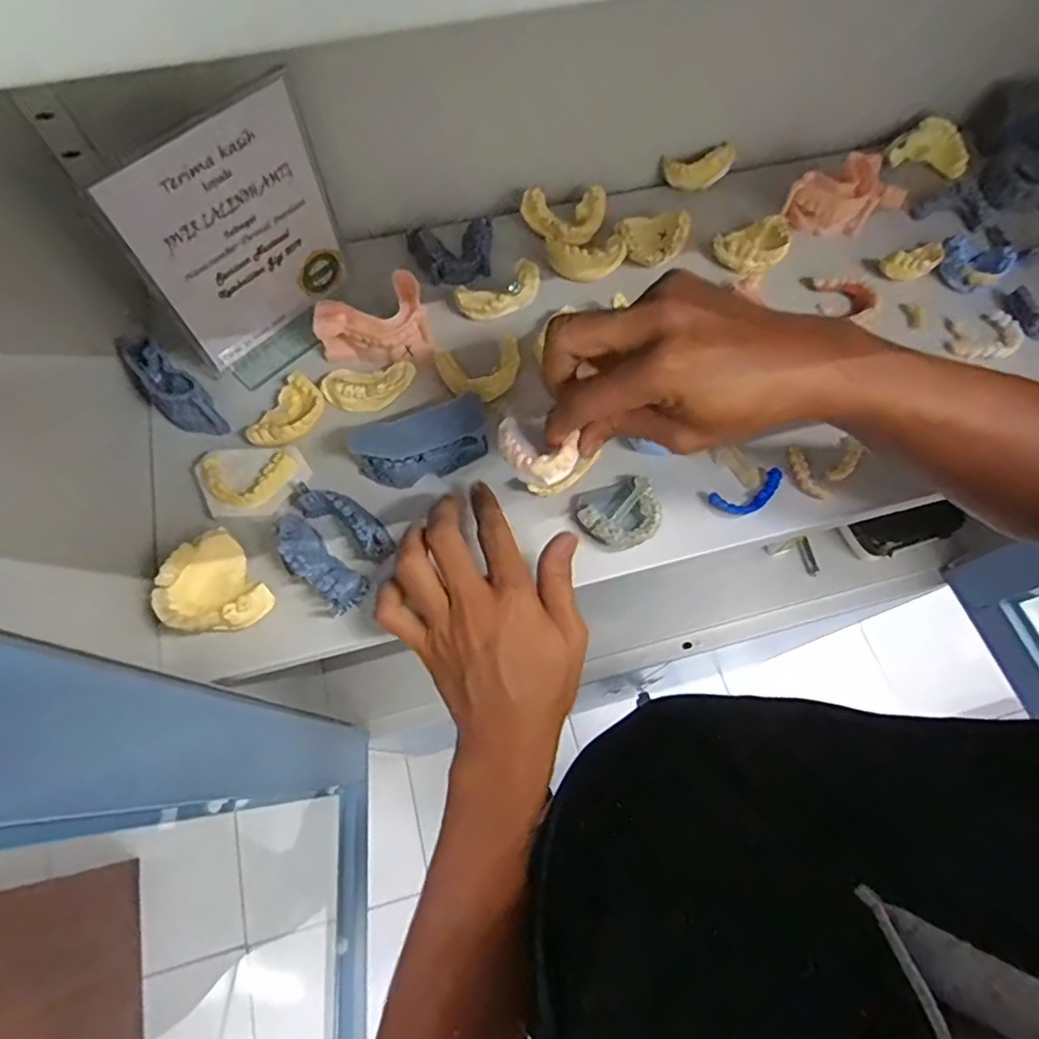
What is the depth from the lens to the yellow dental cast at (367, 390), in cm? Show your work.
Edge pixels: (320, 388), (415, 375)
Physical size across the line of sight ≈ 7.4 cm
Size in pixels = √((415 - 320)² + (388 - 375)²) = 96 px
Focal length ≈ 610 px
Depth = focal length × physical size / size in pixels = 610 × 7.4 / 96 = 47.0 cm
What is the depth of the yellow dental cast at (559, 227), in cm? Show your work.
Edge pixels: (519, 212), (606, 212)
Physical size across the line of sight ≈ 7.5 cm
Size in pixels = 606 - 519 = 87 px
Depth = focal length × physical size / size in pixels = 610 × 7.5 / 87 = 52.6 cm
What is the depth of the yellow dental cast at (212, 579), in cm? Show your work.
Edge pixels: (155, 616), (246, 556)
Physical size across the line of sight ≈ 7.1 cm
Size in pixels = √((246 - 155)² + (616 - 556)²) = 109 px
Depth = focal length × physical size / size in pixels = 610 × 7.1 / 109 = 39.7 cm
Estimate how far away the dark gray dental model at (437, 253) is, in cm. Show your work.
Edge pixels: (407, 247), (492, 247)
Physical size across the line of sight ≈ 7.2 cm
Size in pixels = 492 - 407 = 85 px
Depth = focal length × physical size / size in pixels = 610 × 7.2 / 85 = 51.7 cm
